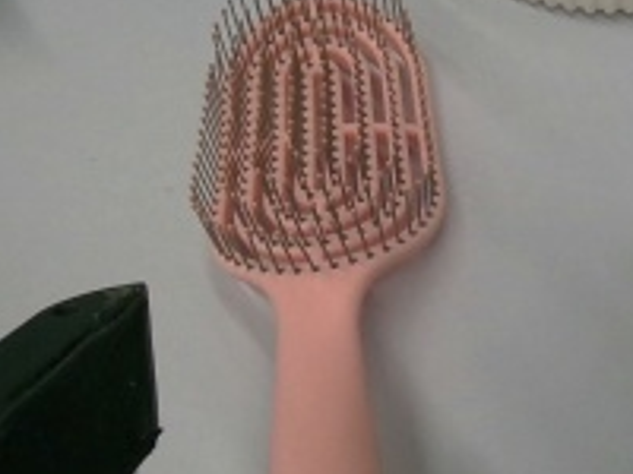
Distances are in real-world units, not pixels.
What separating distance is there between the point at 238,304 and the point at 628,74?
0.15 meters

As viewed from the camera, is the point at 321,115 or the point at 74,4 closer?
the point at 321,115

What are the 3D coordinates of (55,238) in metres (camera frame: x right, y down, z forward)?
(-0.082, 0.001, 0.232)

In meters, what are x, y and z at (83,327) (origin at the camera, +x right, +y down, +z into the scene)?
(-0.025, 0.010, 0.080)

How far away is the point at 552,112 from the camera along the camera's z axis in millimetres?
220

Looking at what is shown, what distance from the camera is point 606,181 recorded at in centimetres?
20.0

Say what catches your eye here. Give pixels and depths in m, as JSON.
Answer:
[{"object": "hairbrush", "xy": [321, 146], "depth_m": 0.214}]

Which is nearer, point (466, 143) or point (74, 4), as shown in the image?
point (466, 143)

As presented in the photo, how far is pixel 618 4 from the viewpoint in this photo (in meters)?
0.23

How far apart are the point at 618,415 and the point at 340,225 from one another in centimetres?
8.7

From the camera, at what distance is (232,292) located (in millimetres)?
205

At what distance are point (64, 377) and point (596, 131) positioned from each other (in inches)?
7.35

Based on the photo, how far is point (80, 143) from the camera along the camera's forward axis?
10.09 inches

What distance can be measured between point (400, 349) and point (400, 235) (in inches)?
1.20

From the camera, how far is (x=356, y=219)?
188mm

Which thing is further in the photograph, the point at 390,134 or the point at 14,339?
the point at 390,134

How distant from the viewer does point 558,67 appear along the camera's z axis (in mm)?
232

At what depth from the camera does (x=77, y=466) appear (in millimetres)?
75
